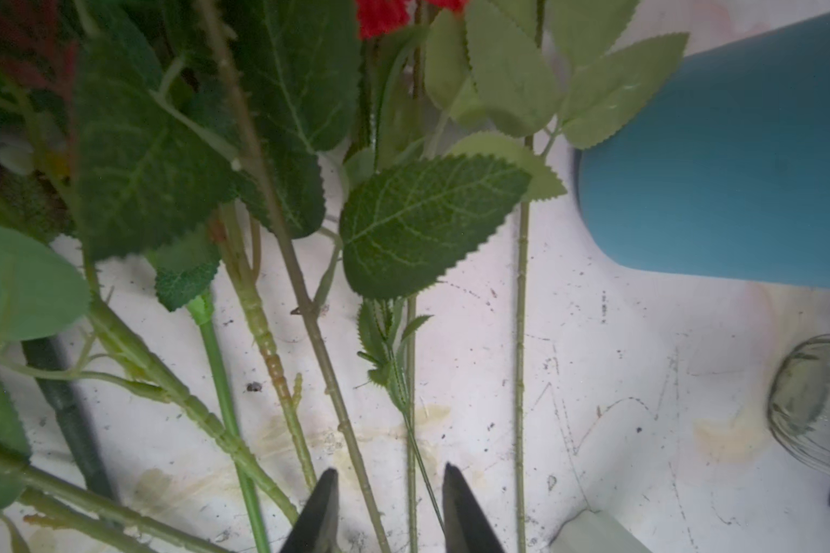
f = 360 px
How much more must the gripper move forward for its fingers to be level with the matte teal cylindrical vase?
6.3 centimetres

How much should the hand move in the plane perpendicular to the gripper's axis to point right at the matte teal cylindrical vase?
Right 12.5 centimetres, up 6.2 centimetres

